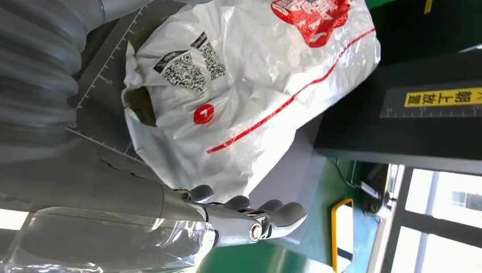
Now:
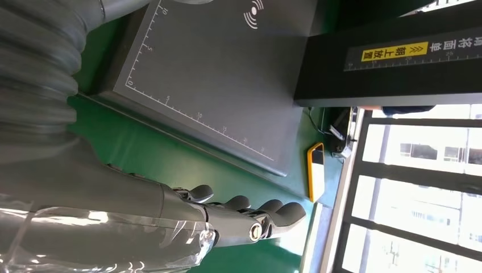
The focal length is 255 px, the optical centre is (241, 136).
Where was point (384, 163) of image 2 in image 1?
[432, 216]
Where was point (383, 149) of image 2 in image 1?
[430, 199]
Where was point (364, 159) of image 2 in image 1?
[406, 208]
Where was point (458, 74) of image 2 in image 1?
out of view
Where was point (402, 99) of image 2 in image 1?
[467, 164]
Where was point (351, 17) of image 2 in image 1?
[392, 52]
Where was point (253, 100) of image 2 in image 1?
hidden
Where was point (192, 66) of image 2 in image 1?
hidden
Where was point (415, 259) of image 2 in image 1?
out of view
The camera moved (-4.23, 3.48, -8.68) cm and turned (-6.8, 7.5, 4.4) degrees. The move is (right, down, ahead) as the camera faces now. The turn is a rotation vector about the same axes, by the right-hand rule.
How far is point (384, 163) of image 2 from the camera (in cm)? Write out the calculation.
Match in image 1: (432, 216)
Lens distortion: small
Corrected for the turn = (432, 216) rotated by (6.8, -7.5, -4.4) degrees = (384, 167)
Disparity in y = 167 - 163 = 4 px, too small to triangulate
Estimated depth ≈ 325.7 cm
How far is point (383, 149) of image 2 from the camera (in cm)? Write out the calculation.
Match in image 1: (430, 199)
Lens distortion: small
Corrected for the turn = (430, 199) rotated by (6.8, -7.5, -4.4) degrees = (383, 152)
Disparity in y = 152 - 149 = 3 px, too small to triangulate
Estimated depth ≈ 333.5 cm
